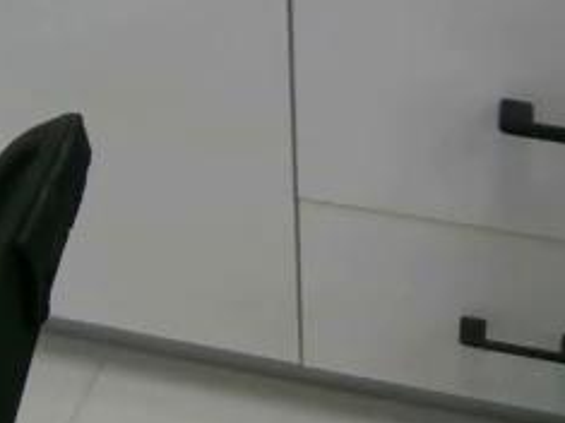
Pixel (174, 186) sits 617 mm from the camera.
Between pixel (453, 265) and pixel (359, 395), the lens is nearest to pixel (453, 265).
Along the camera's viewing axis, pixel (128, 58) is 548 mm out.
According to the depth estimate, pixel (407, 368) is 690 mm from the camera.
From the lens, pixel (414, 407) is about 802 mm away.
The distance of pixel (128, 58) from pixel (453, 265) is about 278 mm.
